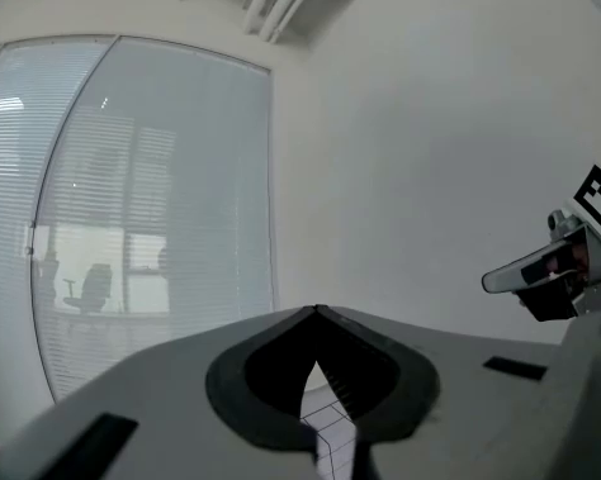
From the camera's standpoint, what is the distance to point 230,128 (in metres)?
0.849

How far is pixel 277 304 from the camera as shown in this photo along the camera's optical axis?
2.884 ft

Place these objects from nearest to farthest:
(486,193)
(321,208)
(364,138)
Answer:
1. (486,193)
2. (364,138)
3. (321,208)

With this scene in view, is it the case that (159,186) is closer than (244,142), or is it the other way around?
(159,186)

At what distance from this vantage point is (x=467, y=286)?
0.447 m

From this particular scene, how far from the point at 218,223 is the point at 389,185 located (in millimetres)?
728

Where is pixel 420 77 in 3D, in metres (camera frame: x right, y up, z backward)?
(0.469, 0.625, -0.505)

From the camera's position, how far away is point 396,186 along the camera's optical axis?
65.5 centimetres

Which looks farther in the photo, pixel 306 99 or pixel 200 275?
pixel 306 99

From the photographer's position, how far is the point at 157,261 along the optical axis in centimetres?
65.7

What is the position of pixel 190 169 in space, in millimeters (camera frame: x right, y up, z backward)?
(-489, 302, -745)

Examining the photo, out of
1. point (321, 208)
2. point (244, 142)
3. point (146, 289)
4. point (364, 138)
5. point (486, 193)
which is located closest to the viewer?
point (486, 193)

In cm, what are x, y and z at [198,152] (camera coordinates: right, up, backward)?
(-47.5, 39.0, -76.4)

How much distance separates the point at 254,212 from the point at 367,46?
3.642 feet

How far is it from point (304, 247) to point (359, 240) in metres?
0.294

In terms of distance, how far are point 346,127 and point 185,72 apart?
0.950 m

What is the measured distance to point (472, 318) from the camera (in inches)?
16.49

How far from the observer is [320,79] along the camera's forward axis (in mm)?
1052

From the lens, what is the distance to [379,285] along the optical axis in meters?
0.724

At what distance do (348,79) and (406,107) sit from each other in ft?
1.609

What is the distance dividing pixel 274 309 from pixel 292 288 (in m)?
0.132

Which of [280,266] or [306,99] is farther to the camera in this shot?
[306,99]

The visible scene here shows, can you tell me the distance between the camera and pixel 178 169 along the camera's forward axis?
71.6 centimetres
